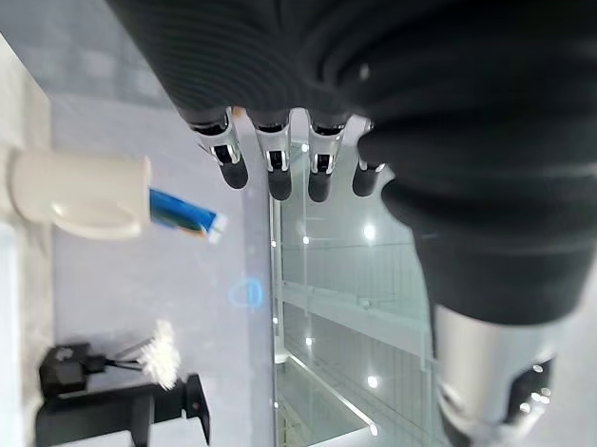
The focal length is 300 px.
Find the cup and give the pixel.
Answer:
(81, 194)

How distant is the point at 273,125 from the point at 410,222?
7.8cm

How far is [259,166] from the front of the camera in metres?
0.560

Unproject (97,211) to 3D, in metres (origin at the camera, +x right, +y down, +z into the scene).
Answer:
(-0.222, -0.013, 0.335)

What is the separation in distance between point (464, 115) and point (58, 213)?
0.398m

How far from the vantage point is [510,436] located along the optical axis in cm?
7.9

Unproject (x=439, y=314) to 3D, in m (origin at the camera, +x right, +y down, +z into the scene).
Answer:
(0.039, 0.025, 0.079)

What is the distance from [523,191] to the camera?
0.048 meters

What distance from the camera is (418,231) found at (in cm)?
6.9

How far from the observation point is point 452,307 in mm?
73

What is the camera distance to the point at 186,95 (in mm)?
75

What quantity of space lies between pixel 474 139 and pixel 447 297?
43 mm

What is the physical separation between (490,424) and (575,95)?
0.086 meters

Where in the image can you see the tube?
(185, 212)

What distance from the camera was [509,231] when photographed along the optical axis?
52 mm

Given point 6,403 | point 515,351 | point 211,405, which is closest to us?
point 515,351

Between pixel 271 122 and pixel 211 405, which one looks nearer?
pixel 271 122

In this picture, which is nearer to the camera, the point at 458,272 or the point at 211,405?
the point at 458,272

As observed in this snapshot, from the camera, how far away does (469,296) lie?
65mm
